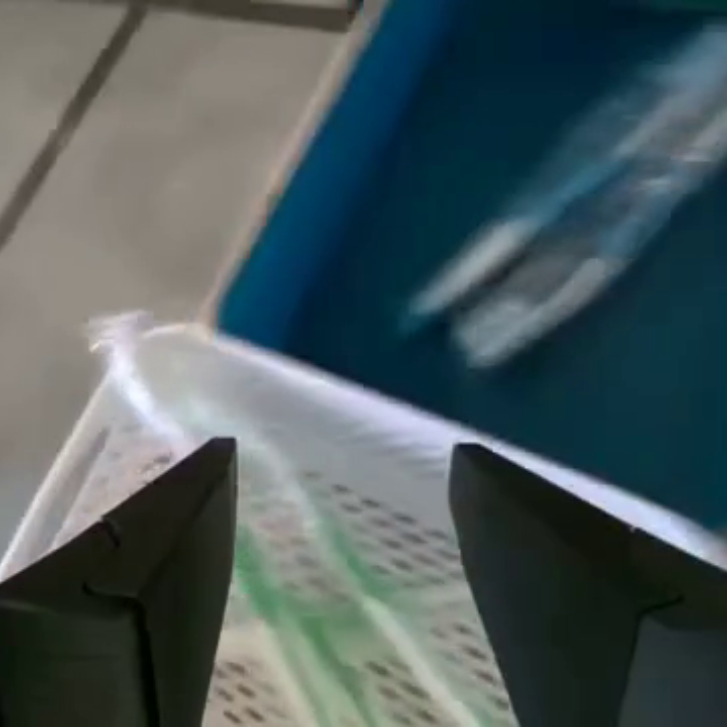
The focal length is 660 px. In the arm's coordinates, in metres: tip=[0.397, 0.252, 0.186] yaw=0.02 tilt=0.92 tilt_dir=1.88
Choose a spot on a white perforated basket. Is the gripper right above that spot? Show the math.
White perforated basket: at (338, 445)
Spot straight below the gripper: (453, 604)
Error right in the image: about -0.026 m
Error up in the image: about 0.045 m
Image right, in the arm's axes = (cos(yaw), sin(yaw)) = (cos(0.02), sin(0.02)) = (1.000, 0.020)
Image up, in the arm's axes = (-sin(yaw), cos(yaw)) = (-0.020, 1.000)
Move = error right * image right + error up * image up = -0.026 * (1.000, 0.020) + 0.045 * (-0.020, 1.000) = (-0.027, 0.044) m
New position = tip + move = (0.397, 0.252) + (-0.027, 0.044) = (0.370, 0.296) m
Length of the move = sqrt((-0.027)^2 + 0.044^2) = 0.052 m
Lined up (within 0.02 m)? 0.052 >= 0.02, so no
